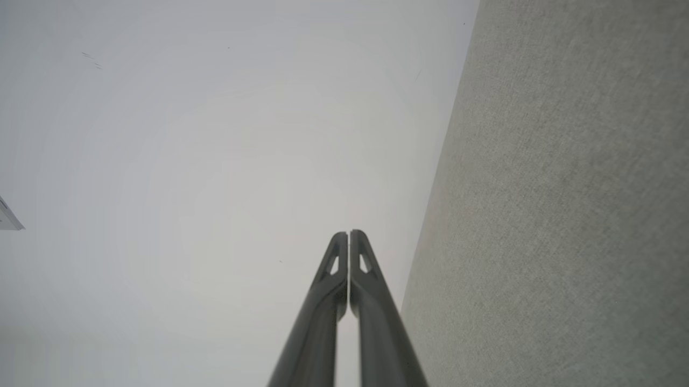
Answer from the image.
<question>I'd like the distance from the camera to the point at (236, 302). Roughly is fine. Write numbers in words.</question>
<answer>Twenty-eight inches.</answer>
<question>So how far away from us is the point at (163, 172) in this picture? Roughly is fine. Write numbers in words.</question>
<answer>Twenty-one inches.</answer>
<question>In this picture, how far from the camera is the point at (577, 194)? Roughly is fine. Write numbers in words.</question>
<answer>Six inches.</answer>
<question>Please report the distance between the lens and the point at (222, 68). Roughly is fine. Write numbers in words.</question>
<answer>Eighteen inches.</answer>
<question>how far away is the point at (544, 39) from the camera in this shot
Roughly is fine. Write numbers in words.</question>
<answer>Seven inches.</answer>
